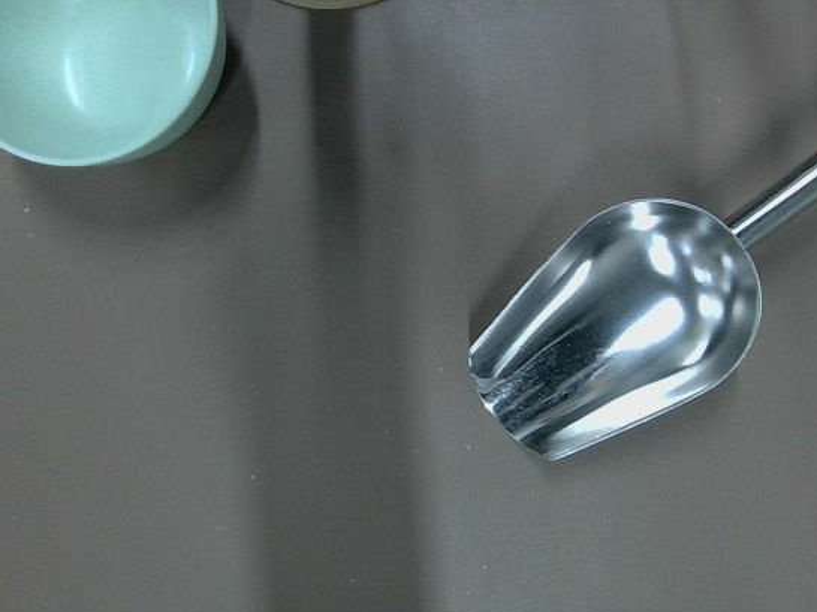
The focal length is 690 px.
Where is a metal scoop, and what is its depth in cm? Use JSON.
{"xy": [629, 325], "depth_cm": 34.2}
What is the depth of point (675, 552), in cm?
35.8
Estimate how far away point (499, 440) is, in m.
0.362
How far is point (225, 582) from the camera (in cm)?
36.5
